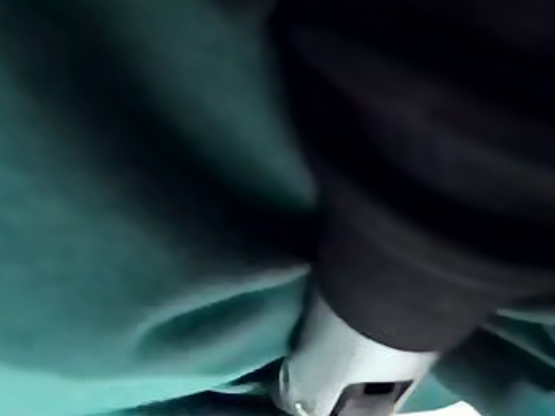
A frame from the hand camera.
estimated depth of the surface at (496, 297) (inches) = 2.6
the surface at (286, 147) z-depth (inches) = 2.7
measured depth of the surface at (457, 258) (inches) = 2.4
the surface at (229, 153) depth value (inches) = 2.8
